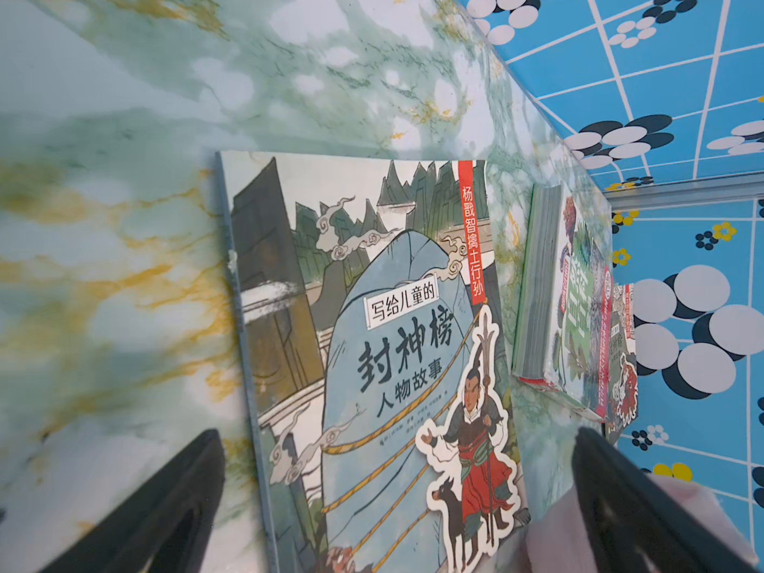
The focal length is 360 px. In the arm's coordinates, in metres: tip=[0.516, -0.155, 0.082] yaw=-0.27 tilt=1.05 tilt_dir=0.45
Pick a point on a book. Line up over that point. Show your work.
Book: pixel (364, 269)
Spot straight below the gripper: (265, 409)
Offset right in the image ≈ 0.048 m
Offset up in the image ≈ 0.049 m
Image right, in the arm's axes = (cos(yaw), sin(yaw)) = (cos(-0.27), sin(-0.27)) = (0.964, -0.267)
Image up, in the arm's axes = (-sin(yaw), cos(yaw)) = (0.267, 0.964)
Move = offset right * image right + offset up * image up = 0.048 * (0.964, -0.267) + 0.049 * (0.267, 0.964) = (0.059, 0.034) m
New position = tip + move = (0.516, -0.155) + (0.059, 0.034) = (0.575, -0.121) m
Distance to move = sqrt(0.059^2 + 0.034^2) = 0.068 m
Lined up before the move (within 0.02 m)? 0.068 >= 0.02, so no
